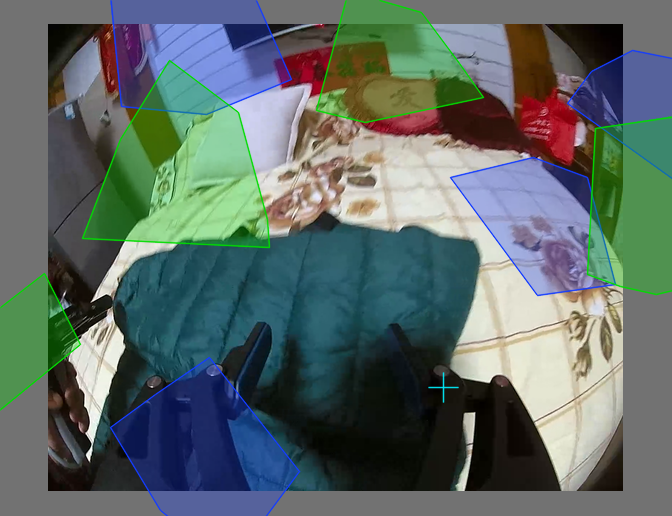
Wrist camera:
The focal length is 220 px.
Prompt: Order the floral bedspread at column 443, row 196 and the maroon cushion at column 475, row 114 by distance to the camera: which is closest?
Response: the floral bedspread

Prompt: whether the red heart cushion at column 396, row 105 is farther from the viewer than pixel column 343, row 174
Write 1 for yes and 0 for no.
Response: 1

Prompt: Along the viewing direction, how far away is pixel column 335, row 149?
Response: approximately 26.4 inches

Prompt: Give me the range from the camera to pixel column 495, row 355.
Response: approximately 5.9 inches

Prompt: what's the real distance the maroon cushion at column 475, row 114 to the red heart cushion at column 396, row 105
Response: approximately 13.5 inches

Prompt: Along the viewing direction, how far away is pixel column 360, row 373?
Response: approximately 5.4 inches

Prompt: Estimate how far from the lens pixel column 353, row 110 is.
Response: approximately 28.0 inches

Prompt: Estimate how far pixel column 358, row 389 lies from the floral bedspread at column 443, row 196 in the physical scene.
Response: approximately 13.1 inches

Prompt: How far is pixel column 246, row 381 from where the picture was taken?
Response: approximately 3.0 inches

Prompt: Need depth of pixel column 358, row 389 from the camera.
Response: approximately 5.2 inches

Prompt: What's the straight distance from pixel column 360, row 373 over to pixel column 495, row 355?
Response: approximately 5.4 inches

